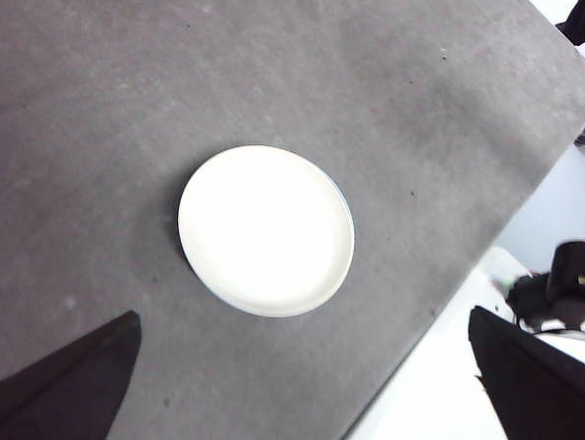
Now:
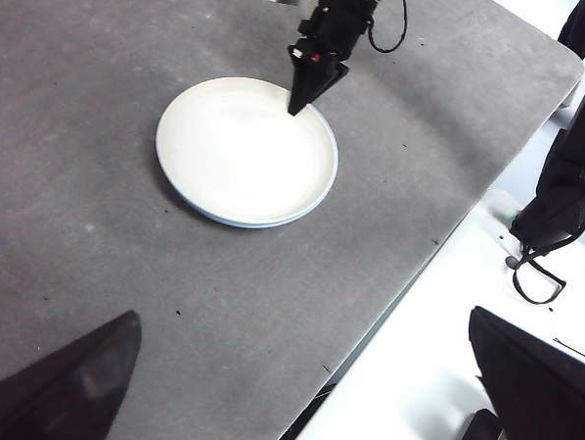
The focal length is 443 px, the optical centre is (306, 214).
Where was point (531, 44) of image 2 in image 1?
[557, 61]
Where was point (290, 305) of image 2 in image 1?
[282, 391]
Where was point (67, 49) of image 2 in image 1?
[41, 56]
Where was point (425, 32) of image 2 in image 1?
[448, 41]
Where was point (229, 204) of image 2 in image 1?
[225, 275]
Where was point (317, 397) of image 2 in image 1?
out of view
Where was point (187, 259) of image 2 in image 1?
[178, 339]
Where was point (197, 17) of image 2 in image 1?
[194, 11]
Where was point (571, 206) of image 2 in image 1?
[574, 309]
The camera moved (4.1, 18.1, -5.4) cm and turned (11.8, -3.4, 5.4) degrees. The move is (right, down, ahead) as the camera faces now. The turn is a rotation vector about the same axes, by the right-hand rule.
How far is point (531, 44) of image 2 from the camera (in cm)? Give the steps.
Same point in image 1: (557, 61)
Lens distortion: small
With the camera's turn undone = (557, 61) rotated by (-11.8, 3.4, -5.4) degrees = (567, 131)
Parallax in y = 131 - 44 = 87 px
Pixels from centre = 131 - 214 = -83 px
Depth = (focal length * move down - pixels from centre * move ahead) / parallax = (443 * 18.1 - (-83) * (-5.4)) / 87 = (8018.3 - 448.2) / 87 = 7570.1 / 87 = 87.0 cm
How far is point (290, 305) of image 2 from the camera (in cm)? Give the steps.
Same point in image 1: (282, 391)
Lens distortion: small
With the camera's turn undone = (282, 391) rotated by (-11.8, 3.4, -5.4) degrees = (330, 508)
Parallax in y = 508 - 305 = 203 px
Pixels from centre = 508 - 214 = 294 px
Depth = (focal length * move down - pixels from centre * move ahead) / parallax = (443 * 18.1 - 294 * (-5.4)) / 203 = (8018.3 - (-1587.6)) / 203 = 9605.9 / 203 = 47.3 cm
